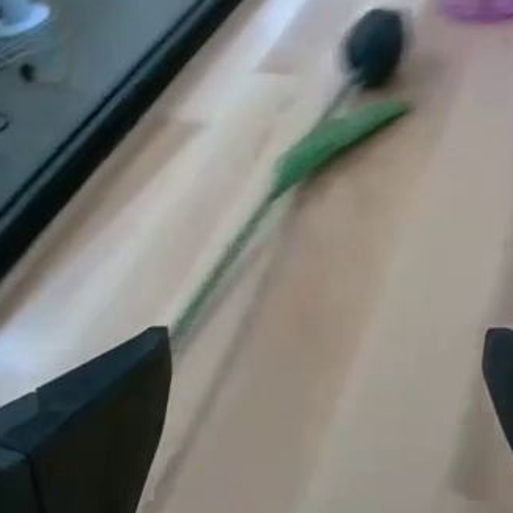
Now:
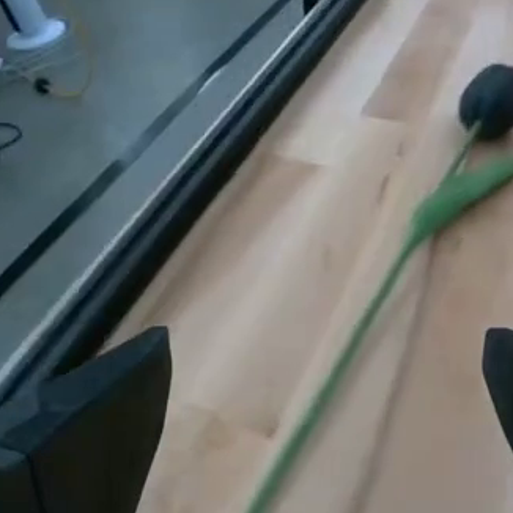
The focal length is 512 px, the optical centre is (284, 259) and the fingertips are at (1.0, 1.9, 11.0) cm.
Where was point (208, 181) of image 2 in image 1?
[90, 147]
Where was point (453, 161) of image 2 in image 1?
[326, 110]
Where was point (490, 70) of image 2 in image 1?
[369, 15]
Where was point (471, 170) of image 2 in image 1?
[346, 118]
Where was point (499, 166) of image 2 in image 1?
[375, 111]
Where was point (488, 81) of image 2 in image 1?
[365, 26]
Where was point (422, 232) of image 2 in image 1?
[284, 181]
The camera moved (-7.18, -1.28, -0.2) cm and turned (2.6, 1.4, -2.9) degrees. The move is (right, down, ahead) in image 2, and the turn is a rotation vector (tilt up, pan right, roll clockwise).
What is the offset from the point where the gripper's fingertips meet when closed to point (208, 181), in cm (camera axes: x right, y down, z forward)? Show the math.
Same point in image 1: (90, 147)
Lens distortion: small
Without the rotation = (90, 147) rotated by (-2.6, -1.4, 2.9) degrees = (83, 160)
Disparity in x = 83 - 208 = -125 px
Pixels from centre = 83 - 284 = -201 px
Depth = (focal length × move right - pixels from centre × move ahead) / disparity = (512 × (-7.18) - (-201) × (-0.2)) / (-125) = (-3676.16 - 40.2) / (-125) = -3716.36 / (-125) = 29.7 cm
Right of the camera = (x - centre x) × depth / focal length = (208 - 284) × 29.7 / 512 = -4.4 cm
Down from the camera = (y - centre y) × depth / focal length = (181 - 259) × 29.7 / 512 = -4.5 cm
Offset = (right, down, depth) - fingertips = (-4.4, -4.5, 29.7) - (1.0, 1.9, 11.0) = (-5.4, -6.4, 18.7) cm
Is that point where the fingertips would close? no
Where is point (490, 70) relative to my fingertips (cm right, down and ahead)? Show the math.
Same point in image 1: (369, 15)
Lens distortion: small
Without the rotation = (369, 15) rotated by (-2.6, -1.4, 2.9) degrees = (366, 48)
Disparity in x = 366 - 490 = -124 px
Pixels from centre = 366 - 284 = 82 px
Depth = (focal length × move right - pixels from centre × move ahead) / disparity = (512 × (-7.18) - 82 × (-0.2)) / (-124) = (-3676.16 - (-16.4)) / (-124) = -3659.76 / (-124) = 29.5 cm
Right of the camera ≈ 12.0 cm
Down from the camera ≈ -11.0 cm
Offset = (right, down, depth) - fingertips = (12.0, -11.0, 29.5) - (1.0, 1.9, 11.0) = (11.0, -12.9, 18.5) cm
Is that point where the fingertips would close? no
